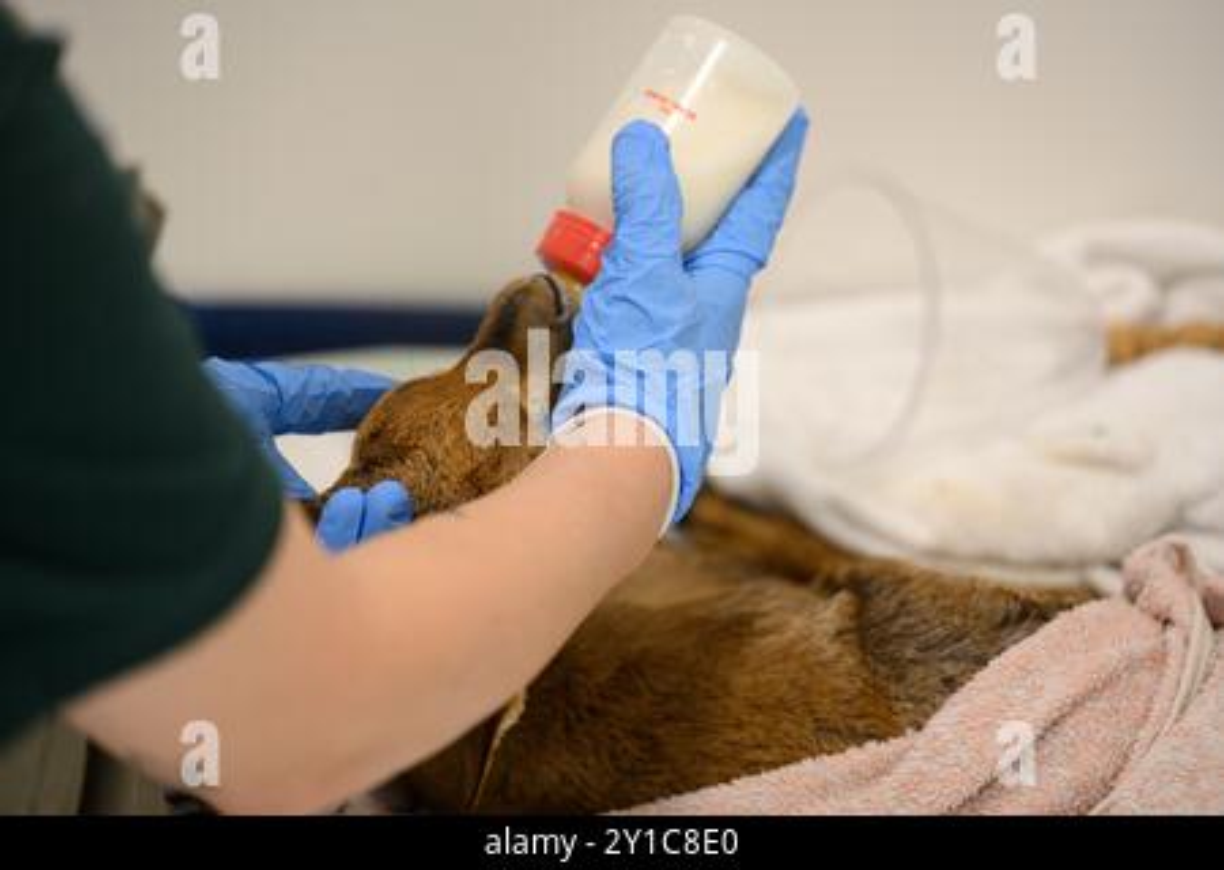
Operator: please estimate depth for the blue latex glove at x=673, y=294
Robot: About 0.731 metres.
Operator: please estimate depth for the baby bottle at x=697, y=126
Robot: About 0.752 metres.
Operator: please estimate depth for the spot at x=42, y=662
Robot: About 0.523 metres.
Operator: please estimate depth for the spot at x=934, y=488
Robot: About 1.082 metres.
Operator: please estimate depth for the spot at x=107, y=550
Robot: About 0.521 metres.
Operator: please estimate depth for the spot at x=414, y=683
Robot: About 0.583 metres.
